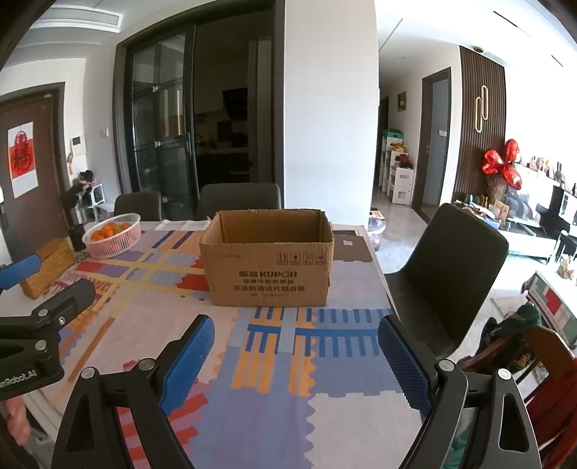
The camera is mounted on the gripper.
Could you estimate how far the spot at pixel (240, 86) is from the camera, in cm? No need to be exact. 162 cm
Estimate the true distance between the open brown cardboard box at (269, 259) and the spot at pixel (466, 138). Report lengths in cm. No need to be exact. 256 cm
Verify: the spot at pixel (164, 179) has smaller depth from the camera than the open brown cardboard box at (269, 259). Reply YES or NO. NO
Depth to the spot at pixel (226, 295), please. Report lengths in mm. 433 mm
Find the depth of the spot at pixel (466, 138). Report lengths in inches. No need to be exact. 69 in
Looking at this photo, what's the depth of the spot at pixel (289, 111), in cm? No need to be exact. 134 cm
